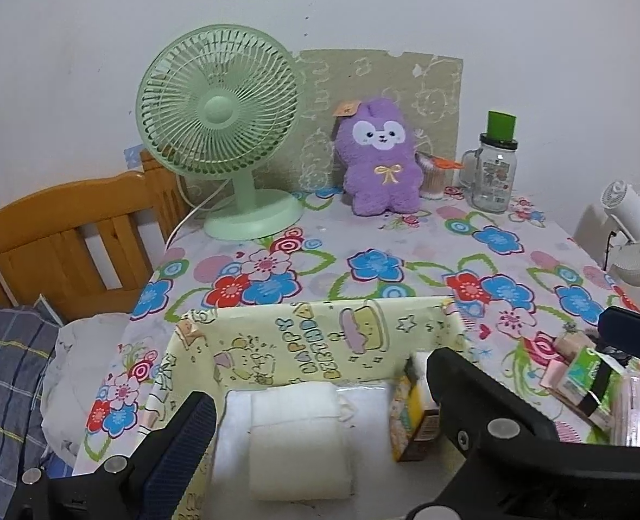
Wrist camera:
Query: Estimate how far from the lens the spot at pixel (433, 341) is. I need it in centimetres. Just the number.
Result: 23.3
Query: Is it more than 41 cm from the camera to the spot at pixel (403, 135)?
Result: Yep.
Query: Ranking the spot at pixel (179, 470) and the spot at pixel (318, 290) by distance from the camera, which comes out farther?
Result: spot at pixel (318, 290)
Query: The spot at pixel (564, 76) is how far from the camera in centimetres? Just the number.
Result: 53.3
Query: What's the distance from my viewpoint to the spot at pixel (102, 148) in centimetres? Just the number.
Result: 57.2
